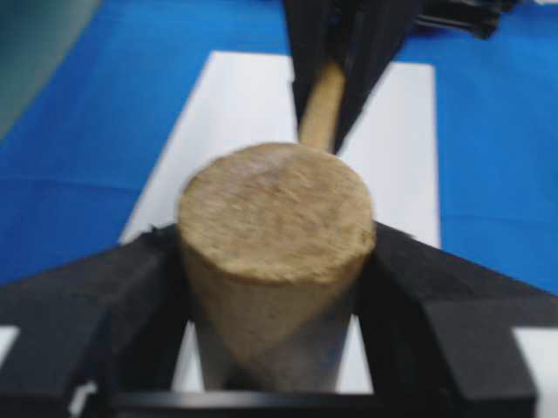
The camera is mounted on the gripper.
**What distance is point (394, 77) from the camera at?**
531 millimeters

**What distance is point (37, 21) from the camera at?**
570 millimeters

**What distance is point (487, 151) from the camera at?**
455 millimeters

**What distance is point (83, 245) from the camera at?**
399 millimeters

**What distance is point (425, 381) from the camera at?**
93 millimeters

